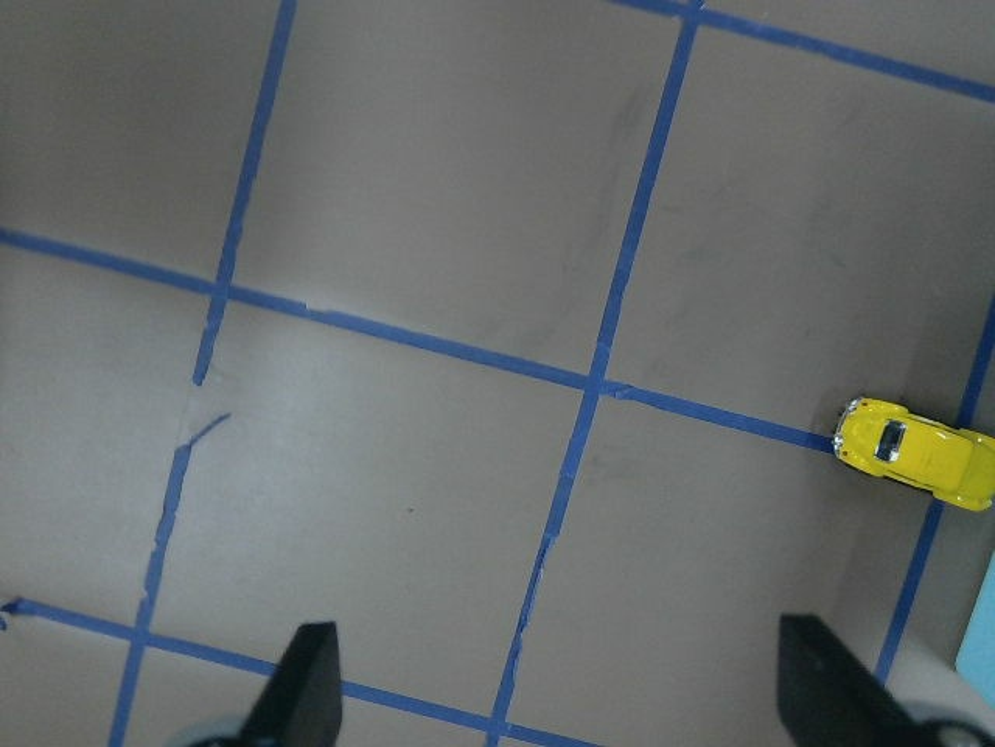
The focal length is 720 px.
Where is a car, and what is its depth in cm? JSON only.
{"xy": [886, 442], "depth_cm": 44.2}
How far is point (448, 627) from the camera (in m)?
0.480
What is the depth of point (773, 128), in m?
0.451
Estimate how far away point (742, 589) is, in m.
0.478
